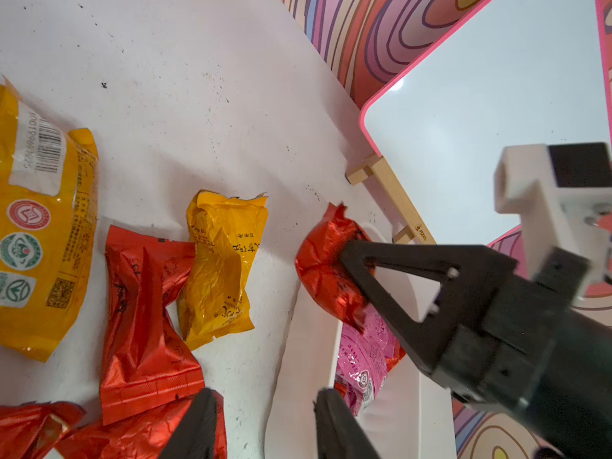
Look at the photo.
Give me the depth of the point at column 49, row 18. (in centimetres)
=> The camera is 17.5 centimetres from the point at column 49, row 18.
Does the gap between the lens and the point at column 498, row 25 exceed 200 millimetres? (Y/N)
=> Y
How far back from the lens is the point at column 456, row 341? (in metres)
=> That's 0.155 metres.
